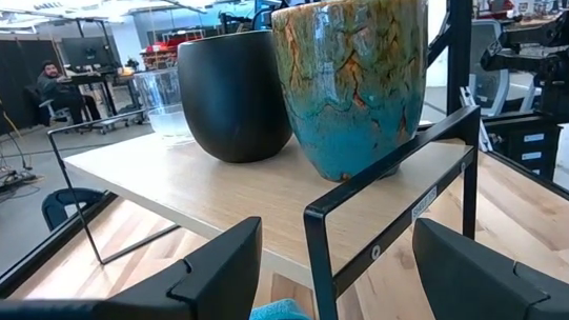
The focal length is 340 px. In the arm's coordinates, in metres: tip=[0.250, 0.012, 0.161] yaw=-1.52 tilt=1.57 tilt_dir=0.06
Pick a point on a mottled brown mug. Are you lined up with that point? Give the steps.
Mottled brown mug: pixel (349, 41)
Going straight down, the gripper lands: below the image
Offset right in the image: about 0.016 m
Offset up in the image: about 0.105 m
Image right, in the arm's axes = (cos(yaw), sin(yaw)) = (cos(-1.52), sin(-1.52)) = (0.051, -0.999)
Image up, in the arm's axes = (-sin(yaw), cos(yaw)) = (0.999, 0.051)
Move = offset right * image right + offset up * image up = 0.016 * (0.051, -0.999) + 0.105 * (0.999, 0.051) = (0.106, -0.011) m
Target = tip + move = (0.250, 0.012) + (0.106, -0.011) = (0.356, 0.001) m
Length of the move = sqrt(0.106^2 + (-0.011)^2) = 0.107 m
Lined up (within 0.02 m)? 0.107 >= 0.02, so no
